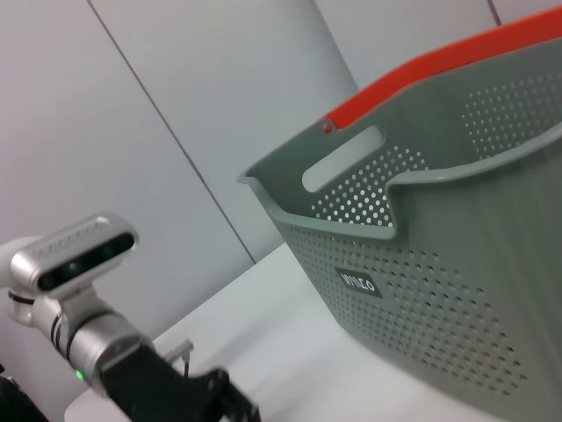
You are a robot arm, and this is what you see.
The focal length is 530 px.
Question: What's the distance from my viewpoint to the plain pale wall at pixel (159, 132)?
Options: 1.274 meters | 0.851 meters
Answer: 0.851 meters

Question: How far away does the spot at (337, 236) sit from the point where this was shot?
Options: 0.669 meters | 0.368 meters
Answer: 0.368 meters

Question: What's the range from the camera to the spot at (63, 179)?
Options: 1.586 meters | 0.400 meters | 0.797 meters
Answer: 0.797 meters

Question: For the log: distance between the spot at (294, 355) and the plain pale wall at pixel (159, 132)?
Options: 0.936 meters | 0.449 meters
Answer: 0.449 meters

